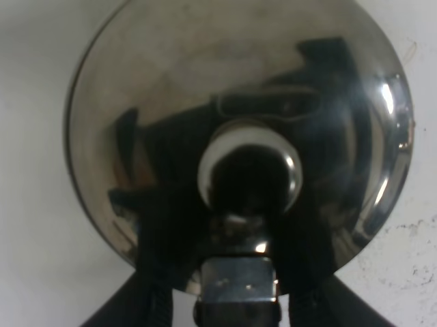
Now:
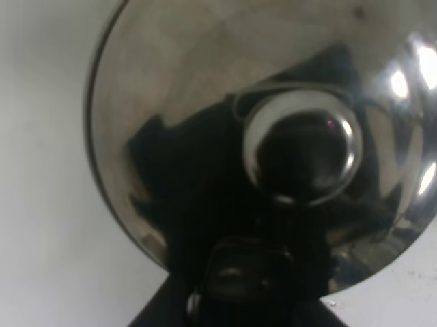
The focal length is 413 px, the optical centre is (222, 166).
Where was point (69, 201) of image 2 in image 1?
[30, 172]
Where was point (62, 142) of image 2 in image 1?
[28, 105]
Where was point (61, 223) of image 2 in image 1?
[17, 195]
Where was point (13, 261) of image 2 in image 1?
out of view
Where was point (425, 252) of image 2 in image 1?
[398, 260]
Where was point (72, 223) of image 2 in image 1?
[30, 197]
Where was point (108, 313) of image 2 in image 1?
[62, 297]
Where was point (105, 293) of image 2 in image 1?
[60, 275]
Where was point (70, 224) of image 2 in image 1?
[28, 197]
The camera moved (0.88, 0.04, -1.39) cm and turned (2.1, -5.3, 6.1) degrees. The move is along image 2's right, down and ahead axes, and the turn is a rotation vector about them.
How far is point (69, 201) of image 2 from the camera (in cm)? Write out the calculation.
In image 1: (30, 172)
Lens distortion: small
Without the rotation = (30, 172) rotated by (-2.1, 5.3, -6.1) degrees = (77, 204)
Parallax in x = 77 − 69 = 8 px, too small to triangulate
Estimated depth ≈ 20.1 cm
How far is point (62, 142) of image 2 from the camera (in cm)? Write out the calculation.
In image 1: (28, 105)
Lens distortion: small
Without the rotation = (28, 105) rotated by (-2.1, 5.3, -6.1) degrees = (69, 140)
Parallax in x = 69 − 62 = 7 px, too small to triangulate
Estimated depth ≈ 19.4 cm
